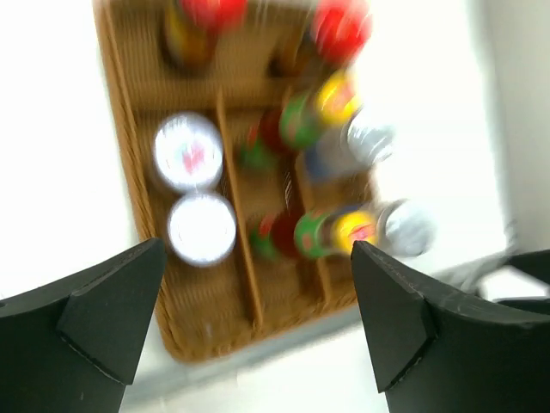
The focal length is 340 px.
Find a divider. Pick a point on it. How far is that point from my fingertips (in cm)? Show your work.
Where the fingertips would meet: pixel (256, 247), depth: about 14.9 cm
Divider: pixel (254, 297), depth: about 37.7 cm
Forward = object depth - fingertip depth = 37.7 - 14.9 = 22.8 cm
Right of the fingertips: about -1.0 cm
Down from the fingertips: about 8.1 cm
Straight-line distance = sqrt(forward^2 + right^2 + down^2) = sqrt(22.8^2 + (-1.0)^2 + 8.1^2) = 24.2 cm
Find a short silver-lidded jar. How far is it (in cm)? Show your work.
Position in the image: (187, 146)
Edges: (152, 153), (223, 153)
Apparent span = 223 - 152 = 71 px
Real span: about 6.6 cm
Distance from the camera = focal length * real span / apparent span = 340 * 6.6 / 71 = 31.6 cm
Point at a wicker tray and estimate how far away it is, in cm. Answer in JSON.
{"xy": [224, 307], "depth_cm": 41.2}
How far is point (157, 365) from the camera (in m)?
0.377
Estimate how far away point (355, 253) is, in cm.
14.3
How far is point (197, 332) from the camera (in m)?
0.394
